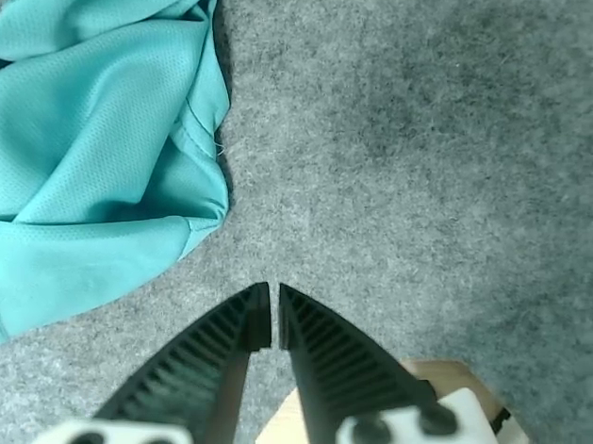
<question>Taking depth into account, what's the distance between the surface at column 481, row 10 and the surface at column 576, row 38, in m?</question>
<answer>~0.05 m</answer>
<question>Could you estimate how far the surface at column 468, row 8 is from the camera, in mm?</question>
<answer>~186 mm</answer>
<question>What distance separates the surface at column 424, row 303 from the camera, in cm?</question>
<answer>~24 cm</answer>
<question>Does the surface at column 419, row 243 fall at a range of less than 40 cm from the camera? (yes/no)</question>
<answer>Yes</answer>
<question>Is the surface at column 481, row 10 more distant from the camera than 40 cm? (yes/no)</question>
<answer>No</answer>
